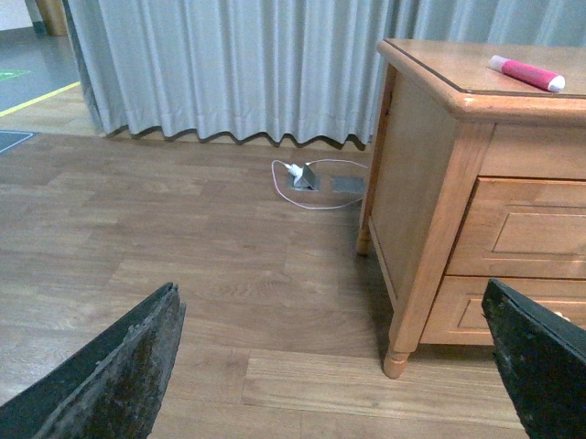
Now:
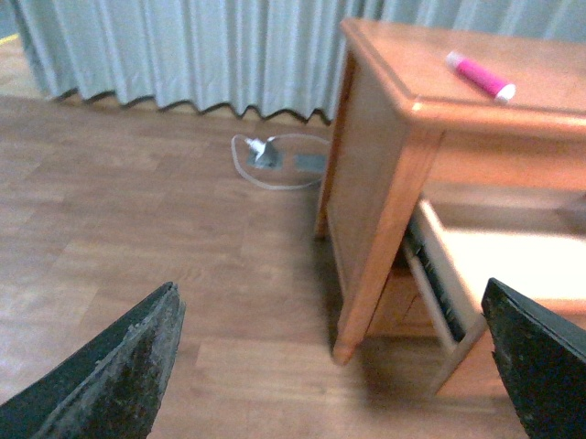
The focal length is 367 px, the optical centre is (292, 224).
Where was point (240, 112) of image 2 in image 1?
[277, 140]
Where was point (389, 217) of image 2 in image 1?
[442, 213]
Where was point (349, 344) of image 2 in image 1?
[402, 353]
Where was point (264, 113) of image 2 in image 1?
[299, 141]
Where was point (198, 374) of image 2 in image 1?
[249, 385]
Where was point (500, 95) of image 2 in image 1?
[551, 84]
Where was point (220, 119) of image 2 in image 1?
[258, 147]
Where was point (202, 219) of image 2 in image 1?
[246, 238]
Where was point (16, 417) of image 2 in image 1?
on the gripper
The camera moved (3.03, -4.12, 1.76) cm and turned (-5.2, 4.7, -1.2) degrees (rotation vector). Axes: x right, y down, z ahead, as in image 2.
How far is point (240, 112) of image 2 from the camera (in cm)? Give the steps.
In image 1: (277, 140)
Lens distortion: small
Without the rotation = (277, 140) rotated by (5.2, -4.7, 1.2) degrees = (248, 103)
Disparity in y = 103 - 112 = -9 px, too small to triangulate
Depth by eye ≈ 150.1 cm
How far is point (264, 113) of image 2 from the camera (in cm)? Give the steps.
In image 1: (299, 141)
Lens distortion: small
Without the rotation = (299, 141) rotated by (5.2, -4.7, 1.2) degrees = (271, 105)
Disparity in y = 105 - 113 = -8 px, too small to triangulate
Depth by eye ≈ 150.8 cm
